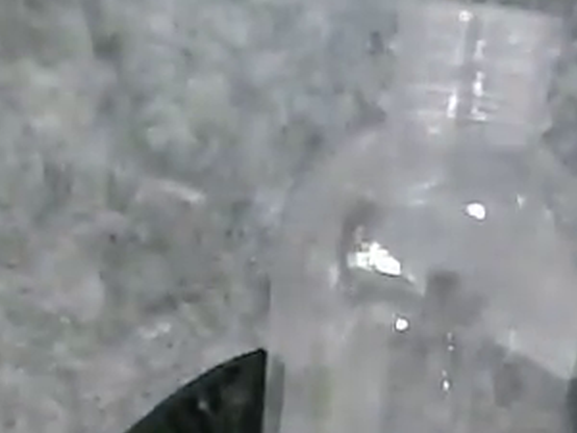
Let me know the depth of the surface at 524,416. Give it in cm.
Close to 12 cm.

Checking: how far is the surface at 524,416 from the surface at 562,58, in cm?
It comes to 5 cm.

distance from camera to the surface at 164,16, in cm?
Its depth is about 12 cm.

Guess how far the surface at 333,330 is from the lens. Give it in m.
0.12 m or so.

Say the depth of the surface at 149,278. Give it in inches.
Depth: 5 in.

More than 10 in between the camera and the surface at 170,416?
no

